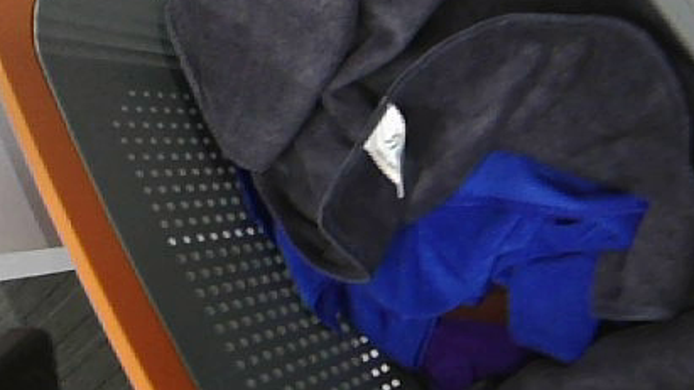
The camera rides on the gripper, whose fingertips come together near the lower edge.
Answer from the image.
[request] Quick check: fingertips to the towel near (527, 86), along the approach axis, how far in inches?
[reply] around 11.0 in
[request] How far away along the pointing direction is the small white label near (385, 152) from the gripper fingertips in inches?
[reply] around 9.7 in
[request] Does the TCP fall short of the bright blue cloth near (510, 245) after 6 in along its heading? (yes/no)
[reply] yes
